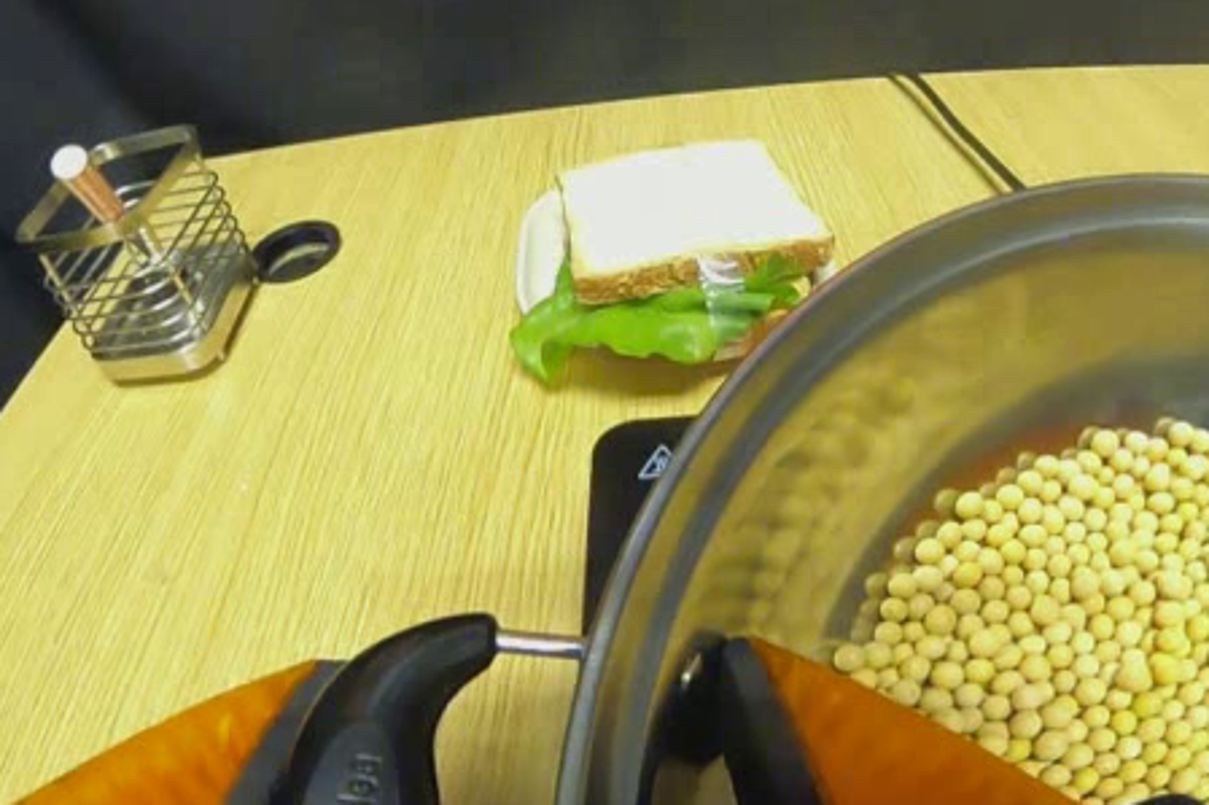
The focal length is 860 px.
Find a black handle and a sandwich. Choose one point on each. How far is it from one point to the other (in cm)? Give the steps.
Black handle: pixel (359, 795), depth ≈ 9.3 cm
Sandwich: pixel (693, 265), depth ≈ 33.4 cm
Gap across the image ≈ 12.6 cm
Depth gap = 33.4 − 9.3 = 24.1 cm
Straight-line distance = √(gap across the image² + depth gap²) = √(12.6² + 24.1²) = 27.2 cm
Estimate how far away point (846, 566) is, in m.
0.177
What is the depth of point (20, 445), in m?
0.376
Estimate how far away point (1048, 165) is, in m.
0.435
